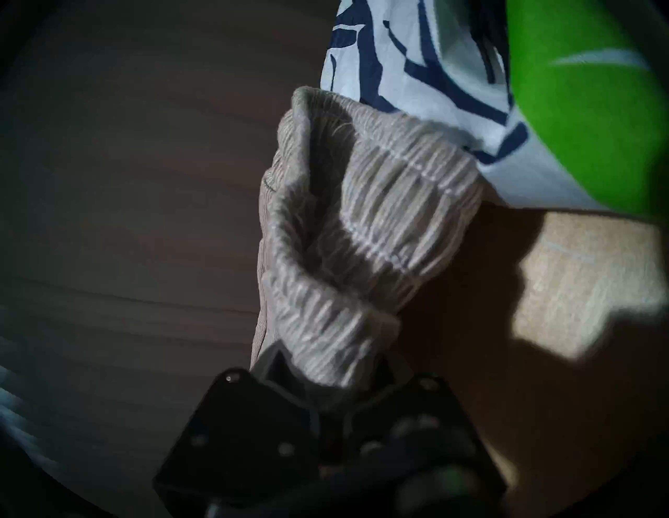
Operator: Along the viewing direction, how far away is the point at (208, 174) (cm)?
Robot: 75 cm
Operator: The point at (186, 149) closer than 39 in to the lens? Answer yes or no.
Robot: yes
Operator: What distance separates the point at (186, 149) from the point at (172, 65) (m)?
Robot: 0.24 m
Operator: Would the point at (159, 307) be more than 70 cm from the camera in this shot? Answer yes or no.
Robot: yes
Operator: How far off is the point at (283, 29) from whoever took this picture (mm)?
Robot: 633 mm
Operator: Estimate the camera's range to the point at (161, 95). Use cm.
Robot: 61 cm
